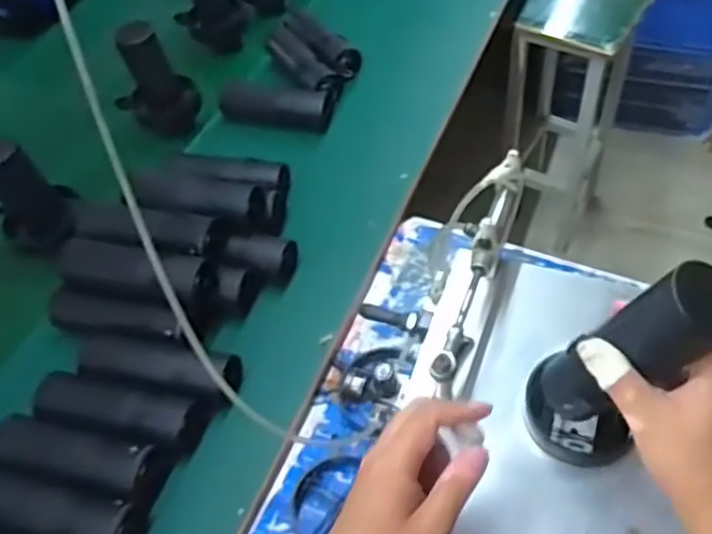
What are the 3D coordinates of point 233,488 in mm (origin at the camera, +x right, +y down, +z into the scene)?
(-119, 225, 679)

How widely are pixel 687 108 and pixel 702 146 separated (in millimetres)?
140

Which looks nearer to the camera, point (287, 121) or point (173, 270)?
point (173, 270)

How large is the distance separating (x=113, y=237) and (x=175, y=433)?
0.29m

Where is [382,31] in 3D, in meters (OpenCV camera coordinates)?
(0.056, -0.423, 1.204)

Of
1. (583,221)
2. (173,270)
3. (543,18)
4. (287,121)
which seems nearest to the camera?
(173,270)

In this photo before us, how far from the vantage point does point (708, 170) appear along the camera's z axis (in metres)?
1.91

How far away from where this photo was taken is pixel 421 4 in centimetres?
128.4

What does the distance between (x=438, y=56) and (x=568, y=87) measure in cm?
80.4

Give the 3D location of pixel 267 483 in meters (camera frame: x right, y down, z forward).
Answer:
(-0.087, 0.227, 0.695)

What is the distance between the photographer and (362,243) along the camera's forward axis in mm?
880

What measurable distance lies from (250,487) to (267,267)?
258mm

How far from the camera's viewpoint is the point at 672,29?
175.3 cm

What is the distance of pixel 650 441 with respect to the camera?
38.4 cm

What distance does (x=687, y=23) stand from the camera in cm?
173.5

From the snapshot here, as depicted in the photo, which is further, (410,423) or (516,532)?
(516,532)

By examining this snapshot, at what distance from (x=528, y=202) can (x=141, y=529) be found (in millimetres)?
1485

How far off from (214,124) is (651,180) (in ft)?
4.70

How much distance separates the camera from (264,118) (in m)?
1.04

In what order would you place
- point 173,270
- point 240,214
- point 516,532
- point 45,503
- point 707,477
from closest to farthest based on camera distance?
point 707,477 → point 516,532 → point 45,503 → point 173,270 → point 240,214

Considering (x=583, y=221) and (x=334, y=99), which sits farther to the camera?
(x=583, y=221)

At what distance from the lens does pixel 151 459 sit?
0.67m

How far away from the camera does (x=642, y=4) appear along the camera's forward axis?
1.35 m
